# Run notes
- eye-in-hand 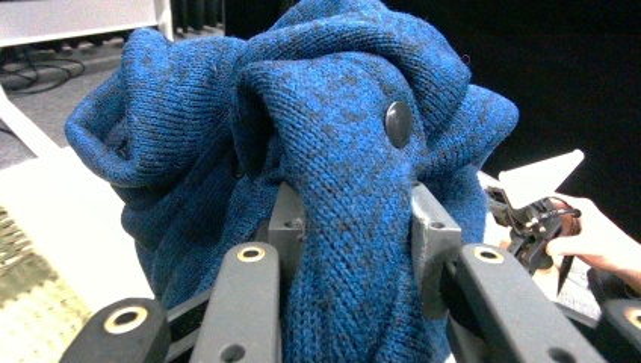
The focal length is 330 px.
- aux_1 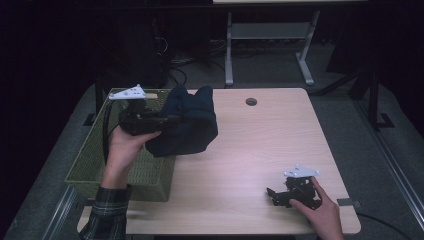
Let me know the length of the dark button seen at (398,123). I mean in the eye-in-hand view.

At full length, the dark button seen at (398,123) measures close to 12 mm.

